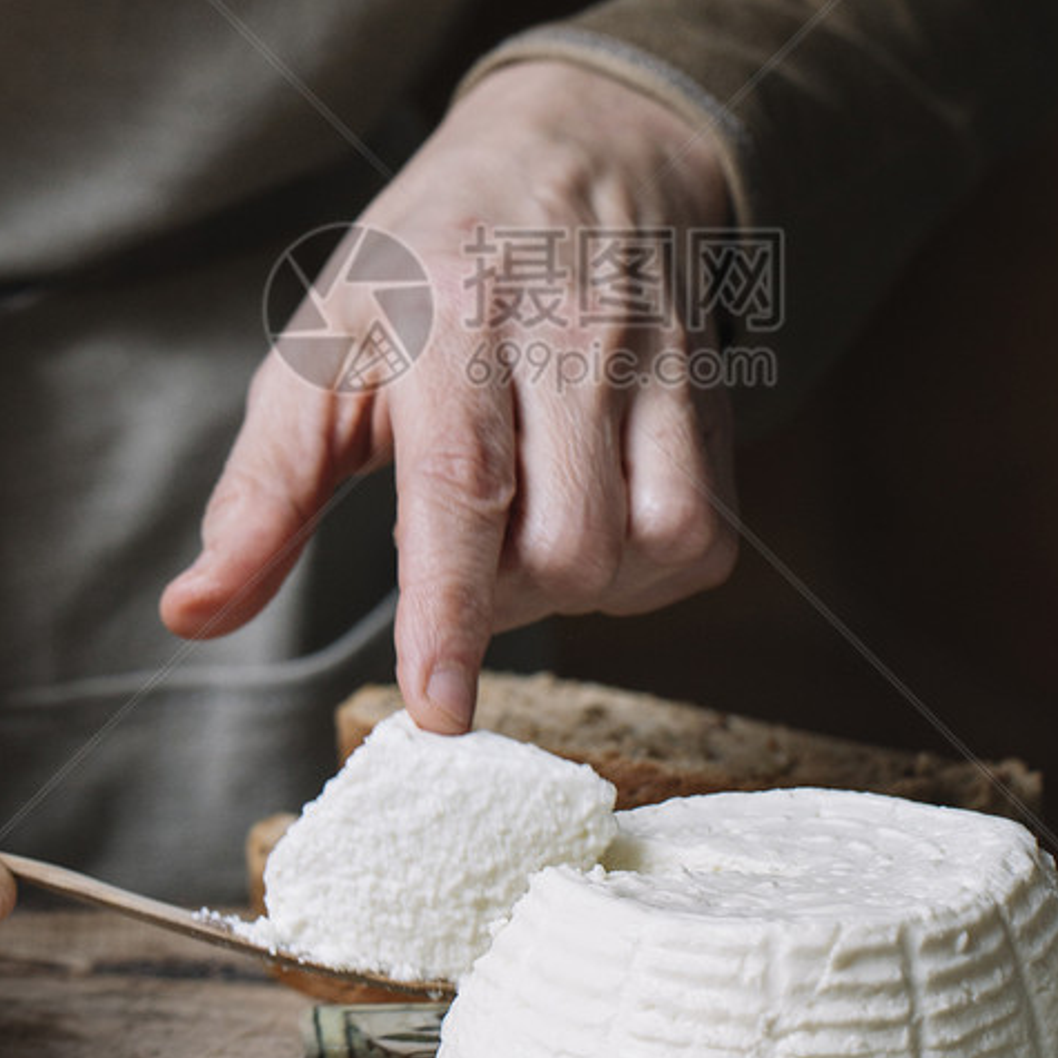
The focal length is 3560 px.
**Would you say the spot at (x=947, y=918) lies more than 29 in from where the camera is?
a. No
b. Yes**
a

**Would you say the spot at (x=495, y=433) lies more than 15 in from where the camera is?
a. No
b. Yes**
b

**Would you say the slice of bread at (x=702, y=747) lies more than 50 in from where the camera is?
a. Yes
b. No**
b

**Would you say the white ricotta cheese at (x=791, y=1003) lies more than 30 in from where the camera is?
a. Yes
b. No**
b

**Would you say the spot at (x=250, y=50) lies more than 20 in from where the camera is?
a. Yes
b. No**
a

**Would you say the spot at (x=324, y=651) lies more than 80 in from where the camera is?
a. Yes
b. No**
b

